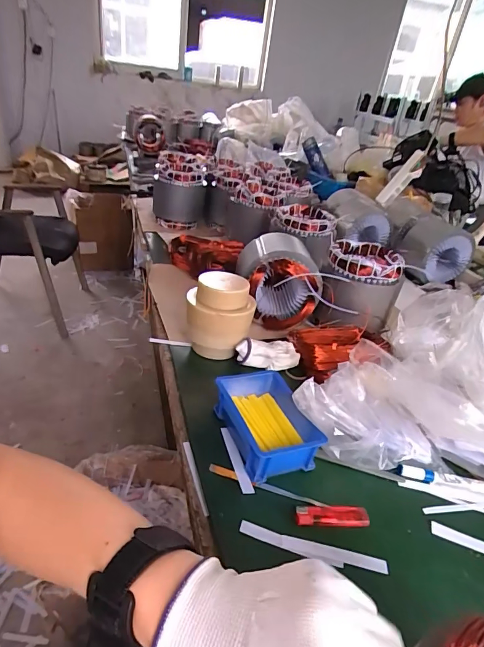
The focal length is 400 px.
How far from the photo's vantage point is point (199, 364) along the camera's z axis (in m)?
0.697

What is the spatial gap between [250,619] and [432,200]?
1.675m

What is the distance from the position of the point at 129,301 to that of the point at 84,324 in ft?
1.203

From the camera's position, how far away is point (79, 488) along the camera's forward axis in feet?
0.874

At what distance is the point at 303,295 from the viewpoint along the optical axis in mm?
804

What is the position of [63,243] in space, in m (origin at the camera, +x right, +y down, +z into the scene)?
(-0.898, -0.397, 1.989)

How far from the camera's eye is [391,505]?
48.6 cm

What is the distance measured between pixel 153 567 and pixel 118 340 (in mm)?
2013

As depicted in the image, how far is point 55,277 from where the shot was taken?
2.663 metres

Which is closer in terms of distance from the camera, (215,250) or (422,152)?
(215,250)

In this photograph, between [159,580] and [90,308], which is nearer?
[159,580]

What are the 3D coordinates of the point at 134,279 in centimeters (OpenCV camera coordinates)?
(-76.0, -30.5, 279.1)

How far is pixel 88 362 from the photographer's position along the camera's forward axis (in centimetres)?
192.9

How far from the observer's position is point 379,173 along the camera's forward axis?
79.09 inches

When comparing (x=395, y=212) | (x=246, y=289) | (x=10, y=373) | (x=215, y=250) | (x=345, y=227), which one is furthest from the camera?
(x=10, y=373)

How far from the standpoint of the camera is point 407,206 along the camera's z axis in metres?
1.413

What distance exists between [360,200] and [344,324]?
26.70 inches

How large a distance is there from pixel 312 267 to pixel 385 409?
29.3cm

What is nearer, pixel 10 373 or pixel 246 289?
pixel 246 289

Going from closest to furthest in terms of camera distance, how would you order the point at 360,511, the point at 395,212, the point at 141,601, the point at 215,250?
the point at 141,601 < the point at 360,511 < the point at 215,250 < the point at 395,212

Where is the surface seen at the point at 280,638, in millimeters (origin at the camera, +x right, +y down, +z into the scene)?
(16, 134, 161)

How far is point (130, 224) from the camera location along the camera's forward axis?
266.7 cm

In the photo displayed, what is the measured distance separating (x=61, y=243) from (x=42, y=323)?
1.572ft
